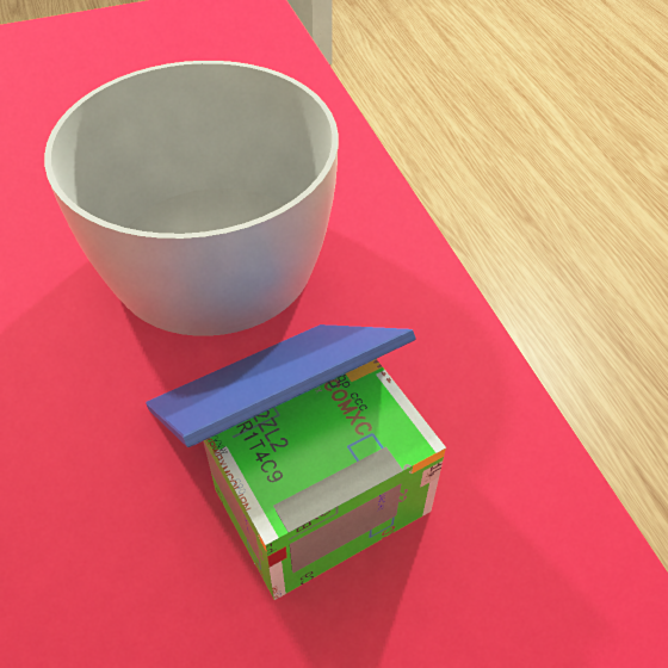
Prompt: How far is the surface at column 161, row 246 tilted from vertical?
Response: 1 deg.

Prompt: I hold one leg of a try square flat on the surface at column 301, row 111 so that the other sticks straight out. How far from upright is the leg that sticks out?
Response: 87 deg.

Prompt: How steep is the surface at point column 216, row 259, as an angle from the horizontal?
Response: 86 deg.

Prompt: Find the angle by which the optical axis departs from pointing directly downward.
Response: 39 deg.

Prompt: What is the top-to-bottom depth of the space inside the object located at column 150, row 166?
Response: 6.5 centimeters.

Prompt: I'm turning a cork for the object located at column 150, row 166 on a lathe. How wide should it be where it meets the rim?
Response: 11.4 centimeters.

